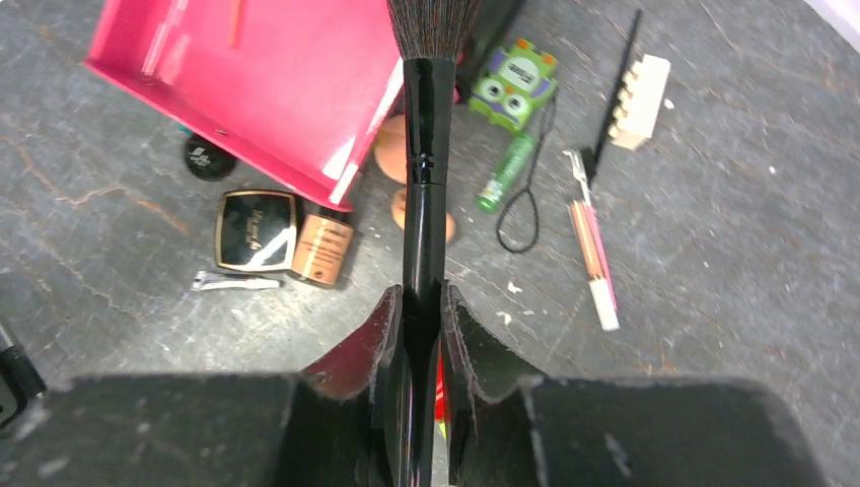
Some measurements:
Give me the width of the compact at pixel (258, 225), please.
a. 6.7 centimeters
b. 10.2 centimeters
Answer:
a.
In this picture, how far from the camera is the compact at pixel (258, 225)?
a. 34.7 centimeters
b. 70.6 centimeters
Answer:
a.
